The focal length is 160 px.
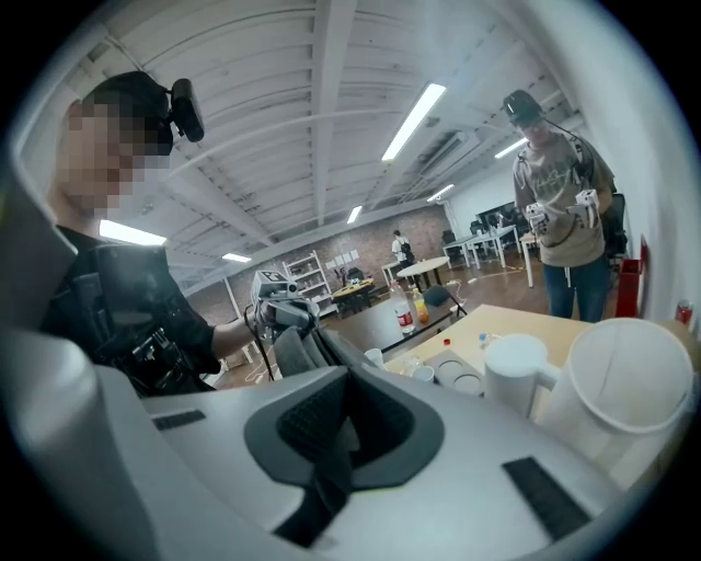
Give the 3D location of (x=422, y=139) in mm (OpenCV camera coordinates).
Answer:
(1257, -2412, 2206)

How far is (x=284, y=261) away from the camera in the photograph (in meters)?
4.784

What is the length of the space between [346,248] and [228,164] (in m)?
3.750

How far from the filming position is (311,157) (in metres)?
2.265

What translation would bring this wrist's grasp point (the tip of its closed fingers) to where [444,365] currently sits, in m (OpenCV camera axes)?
(0.337, 0.249, 0.384)

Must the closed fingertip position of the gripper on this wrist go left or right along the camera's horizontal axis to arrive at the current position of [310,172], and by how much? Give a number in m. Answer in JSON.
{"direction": "left", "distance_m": 0.708}

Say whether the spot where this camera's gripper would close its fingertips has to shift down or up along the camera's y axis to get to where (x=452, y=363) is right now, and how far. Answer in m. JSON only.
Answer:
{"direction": "down", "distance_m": 0.239}

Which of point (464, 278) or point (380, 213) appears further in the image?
point (380, 213)

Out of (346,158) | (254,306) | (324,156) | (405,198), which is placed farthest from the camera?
(405,198)

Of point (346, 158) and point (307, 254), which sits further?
point (307, 254)

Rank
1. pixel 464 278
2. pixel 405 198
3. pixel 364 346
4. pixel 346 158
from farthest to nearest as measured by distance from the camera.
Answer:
pixel 405 198 → pixel 464 278 → pixel 346 158 → pixel 364 346

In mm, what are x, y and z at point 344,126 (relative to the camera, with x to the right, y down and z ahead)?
(-71, -2149, 1827)

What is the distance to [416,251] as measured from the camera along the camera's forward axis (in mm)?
5075

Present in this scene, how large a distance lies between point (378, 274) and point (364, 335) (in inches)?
158.94

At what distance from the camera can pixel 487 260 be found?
12.675 ft

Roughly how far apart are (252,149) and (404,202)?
4.658 metres

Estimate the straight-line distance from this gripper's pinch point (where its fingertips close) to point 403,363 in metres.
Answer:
0.700

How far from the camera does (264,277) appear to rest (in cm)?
34.6

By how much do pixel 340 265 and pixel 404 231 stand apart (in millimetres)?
2376

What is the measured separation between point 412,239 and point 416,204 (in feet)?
4.239

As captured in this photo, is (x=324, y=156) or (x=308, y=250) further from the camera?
(x=308, y=250)

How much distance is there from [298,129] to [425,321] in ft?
8.307

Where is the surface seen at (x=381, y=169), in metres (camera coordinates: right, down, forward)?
(0.750, -2.561, 3.392)

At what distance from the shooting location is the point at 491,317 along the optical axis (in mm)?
689

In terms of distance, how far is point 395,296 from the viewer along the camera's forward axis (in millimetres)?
974

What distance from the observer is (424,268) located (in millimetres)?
2637

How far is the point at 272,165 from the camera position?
2.077 m
